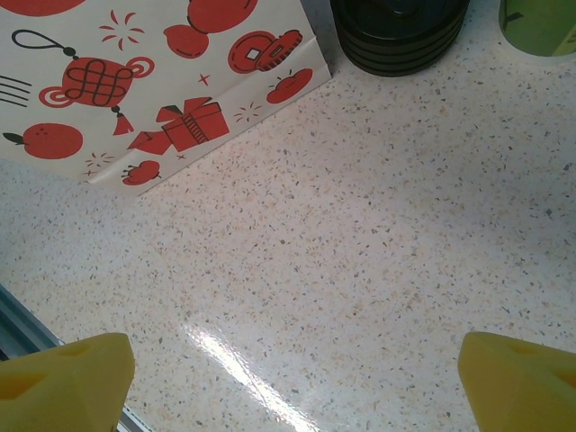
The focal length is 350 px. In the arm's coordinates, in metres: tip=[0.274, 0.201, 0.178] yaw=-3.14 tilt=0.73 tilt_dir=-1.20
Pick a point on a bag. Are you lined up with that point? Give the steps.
Bag: pixel (121, 92)
Going straight down, the gripper lands at: (366, 314)
Offset right in the image ≈ -0.129 m
Offset up in the image ≈ 0.135 m
Image right, in the arm's axes = (cos(yaw), sin(yaw)) = (cos(-3.14), sin(-3.14)) = (-1.000, -0.002)
Image up, in the arm's axes = (-sin(yaw), cos(yaw)) = (0.002, -1.000)
Move = offset right × image right + offset up × image up = -0.129 × (-1.000, -0.002) + 0.135 × (0.002, -1.000) = (0.129, -0.135) m
New position = tip + move = (0.274, 0.201) + (0.129, -0.135) = (0.403, 0.066) m
Length of the move = √(0.129² + (-0.135)²) = 0.187 m
Lined up (within 0.02 m)? 0.187 ≥ 0.02, so no
